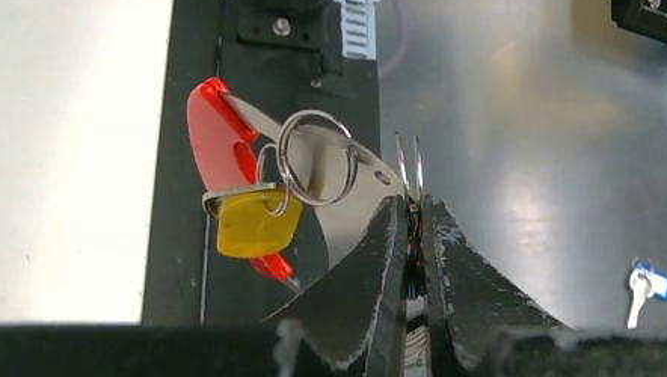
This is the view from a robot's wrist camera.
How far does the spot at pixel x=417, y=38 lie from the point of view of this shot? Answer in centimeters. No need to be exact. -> 57 cm
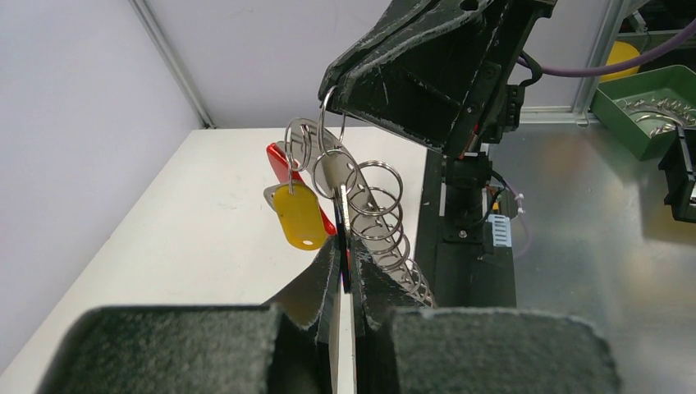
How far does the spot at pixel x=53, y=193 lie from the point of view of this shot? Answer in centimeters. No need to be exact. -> 69 cm
